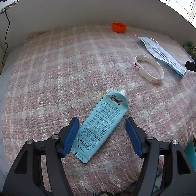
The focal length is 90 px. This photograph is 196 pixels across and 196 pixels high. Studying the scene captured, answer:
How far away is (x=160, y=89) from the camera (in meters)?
0.146

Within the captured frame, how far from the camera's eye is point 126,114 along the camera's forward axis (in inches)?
4.83

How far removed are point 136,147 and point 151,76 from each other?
127 millimetres

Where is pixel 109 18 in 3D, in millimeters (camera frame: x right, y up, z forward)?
(37, 276, 239)

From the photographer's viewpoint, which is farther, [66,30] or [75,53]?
[66,30]

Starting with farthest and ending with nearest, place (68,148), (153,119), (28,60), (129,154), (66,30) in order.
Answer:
(66,30)
(28,60)
(153,119)
(129,154)
(68,148)

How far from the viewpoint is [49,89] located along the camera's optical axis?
142mm

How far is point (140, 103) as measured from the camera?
0.429 ft

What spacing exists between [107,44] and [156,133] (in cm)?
20.4

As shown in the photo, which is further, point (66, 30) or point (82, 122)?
point (66, 30)

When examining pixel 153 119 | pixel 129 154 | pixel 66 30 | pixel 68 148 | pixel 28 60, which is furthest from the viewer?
pixel 66 30

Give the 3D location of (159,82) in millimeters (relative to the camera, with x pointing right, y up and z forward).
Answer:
(121, 31, 153)

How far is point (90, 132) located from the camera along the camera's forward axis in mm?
105

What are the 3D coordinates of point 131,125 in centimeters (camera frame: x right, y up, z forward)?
(3.6, -3.0, 9.4)

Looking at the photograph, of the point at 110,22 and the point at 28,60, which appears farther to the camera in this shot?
the point at 110,22

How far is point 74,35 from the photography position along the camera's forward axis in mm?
213

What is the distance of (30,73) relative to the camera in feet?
0.519

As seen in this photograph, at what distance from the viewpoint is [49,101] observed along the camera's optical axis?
133 millimetres

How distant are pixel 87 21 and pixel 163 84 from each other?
0.300 metres

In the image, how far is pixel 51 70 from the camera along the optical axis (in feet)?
0.522

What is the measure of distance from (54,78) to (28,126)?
0.305ft

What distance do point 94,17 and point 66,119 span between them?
12.57 inches

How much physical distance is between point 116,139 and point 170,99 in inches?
4.95
